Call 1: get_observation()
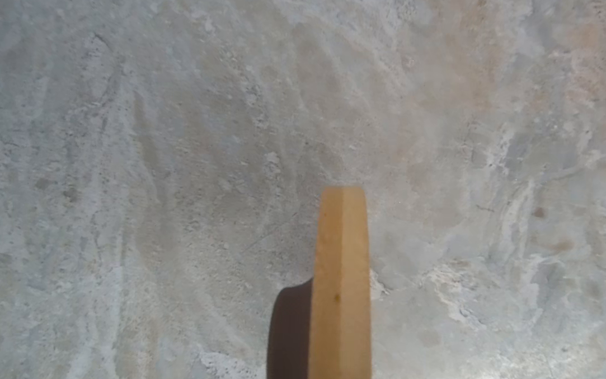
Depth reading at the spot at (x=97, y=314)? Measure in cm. 18.4 cm
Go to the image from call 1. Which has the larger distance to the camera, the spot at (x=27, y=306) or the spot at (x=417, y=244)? the spot at (x=27, y=306)
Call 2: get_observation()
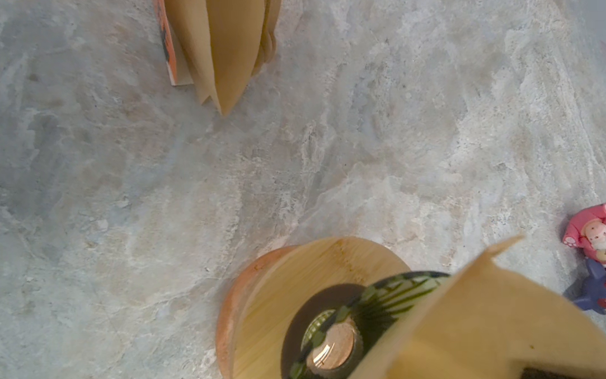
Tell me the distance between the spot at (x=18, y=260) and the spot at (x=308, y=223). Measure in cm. 17.1 cm
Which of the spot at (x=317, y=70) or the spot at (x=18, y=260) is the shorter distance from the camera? the spot at (x=18, y=260)
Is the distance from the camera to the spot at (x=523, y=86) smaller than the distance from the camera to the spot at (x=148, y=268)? no
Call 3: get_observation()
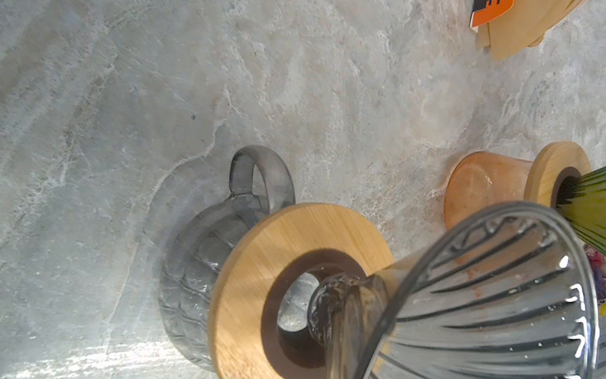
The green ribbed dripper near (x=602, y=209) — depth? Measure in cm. 25.1 cm
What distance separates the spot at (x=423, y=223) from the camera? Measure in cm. 35.7 cm
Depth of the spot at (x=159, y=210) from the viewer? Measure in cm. 25.0 cm
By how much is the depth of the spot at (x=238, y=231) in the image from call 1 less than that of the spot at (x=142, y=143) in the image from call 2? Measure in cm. 8.2 cm
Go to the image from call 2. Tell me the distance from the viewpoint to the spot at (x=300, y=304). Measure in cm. 16.8 cm
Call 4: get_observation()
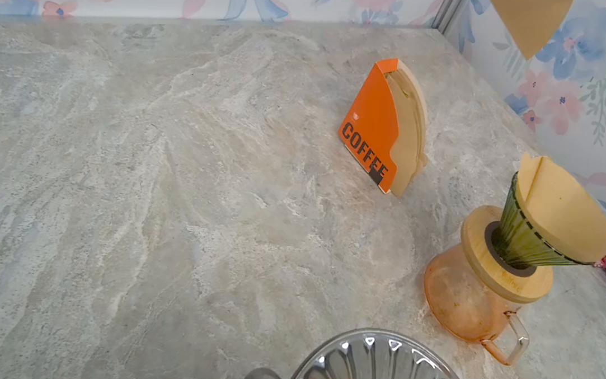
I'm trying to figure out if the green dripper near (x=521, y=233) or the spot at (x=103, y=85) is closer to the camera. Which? the green dripper near (x=521, y=233)
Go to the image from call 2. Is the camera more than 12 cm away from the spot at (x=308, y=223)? yes
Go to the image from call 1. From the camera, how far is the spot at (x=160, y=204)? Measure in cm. 17.7 cm
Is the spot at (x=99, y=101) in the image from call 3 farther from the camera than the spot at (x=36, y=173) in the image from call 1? yes
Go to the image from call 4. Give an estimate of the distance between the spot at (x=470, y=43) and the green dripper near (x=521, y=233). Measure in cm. 69.9 cm
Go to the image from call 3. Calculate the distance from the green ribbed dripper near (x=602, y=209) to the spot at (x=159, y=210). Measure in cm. 30.8 cm
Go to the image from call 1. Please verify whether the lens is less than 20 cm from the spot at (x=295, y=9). yes
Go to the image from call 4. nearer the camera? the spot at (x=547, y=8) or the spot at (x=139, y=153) the spot at (x=547, y=8)
